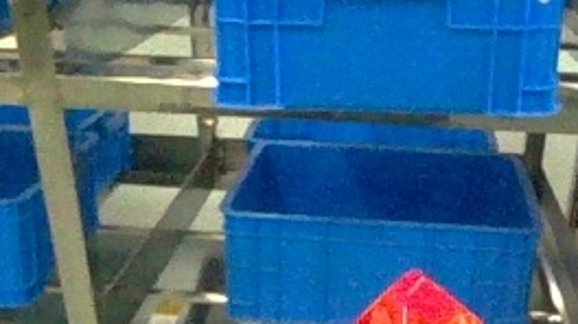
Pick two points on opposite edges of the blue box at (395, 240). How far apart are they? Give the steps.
Real span: about 40.5 cm
Edges: (227, 231), (535, 248)
Span in pixels = sqrt((535 - 227)^2 + (248 - 231)^2) = 308 px
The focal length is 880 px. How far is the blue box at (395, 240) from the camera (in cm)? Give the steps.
Distance = focal length * real span / span in pixels = 880 * 40.5 / 308 = 115.7 cm
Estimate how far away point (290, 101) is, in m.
0.812
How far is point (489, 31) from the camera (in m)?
0.767
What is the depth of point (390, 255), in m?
1.171
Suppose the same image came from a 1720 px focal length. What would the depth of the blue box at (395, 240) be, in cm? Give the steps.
Distance = focal length * real span / span in pixels = 1720 * 40.5 / 308 = 226.2 cm
